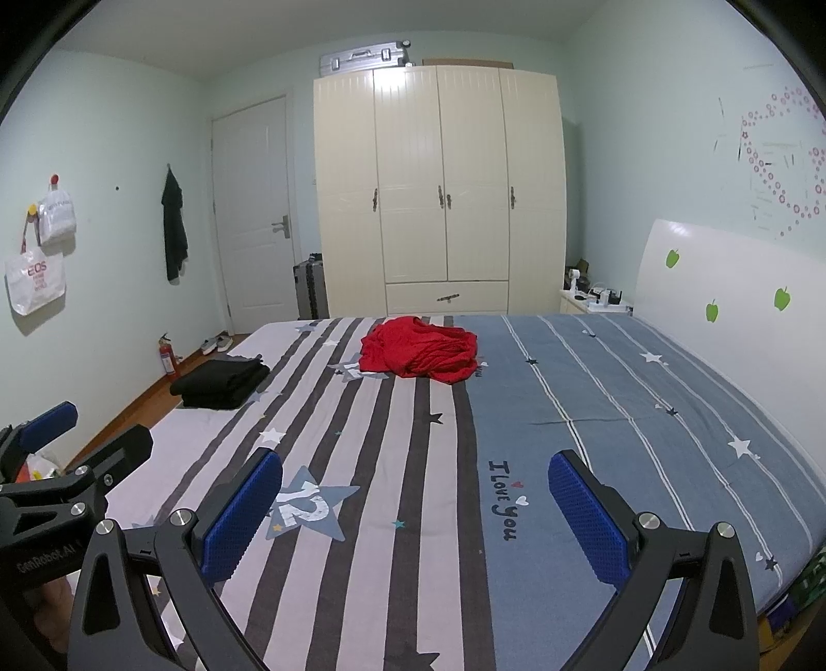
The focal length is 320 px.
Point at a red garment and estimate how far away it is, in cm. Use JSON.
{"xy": [406, 346], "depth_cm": 97.3}
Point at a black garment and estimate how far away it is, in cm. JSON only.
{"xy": [173, 198], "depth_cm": 171.4}
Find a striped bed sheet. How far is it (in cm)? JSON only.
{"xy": [417, 541], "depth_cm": 44.2}
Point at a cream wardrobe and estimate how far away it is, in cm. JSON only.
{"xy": [440, 169], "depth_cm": 162.3}
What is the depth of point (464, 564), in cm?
39.9
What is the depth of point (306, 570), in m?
0.388
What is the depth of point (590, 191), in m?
1.834
